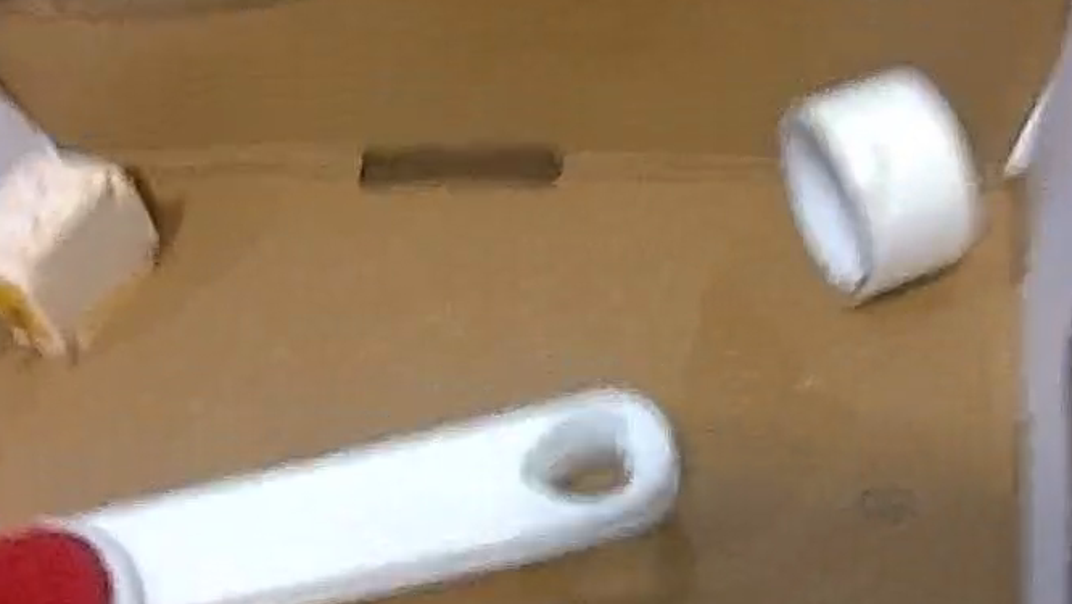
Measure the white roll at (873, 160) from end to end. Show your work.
Actual size ≈ 4.4 cm
Opposite edges: (845, 85), (917, 278)
Apparent size = √((917 − 845)² + (278 − 85)²) = 206 px
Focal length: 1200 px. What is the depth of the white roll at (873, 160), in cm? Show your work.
Depth = focal length × actual size ÷ apparent size = 1200 × 4.4 ÷ 206 = 25.6 cm
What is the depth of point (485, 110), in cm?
30.7
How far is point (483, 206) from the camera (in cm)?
31.0
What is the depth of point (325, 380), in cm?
27.8
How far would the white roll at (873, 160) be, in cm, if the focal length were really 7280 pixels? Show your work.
Depth = focal length × actual size ÷ apparent size = 7280 × 4.4 ÷ 206 = 155.5 cm
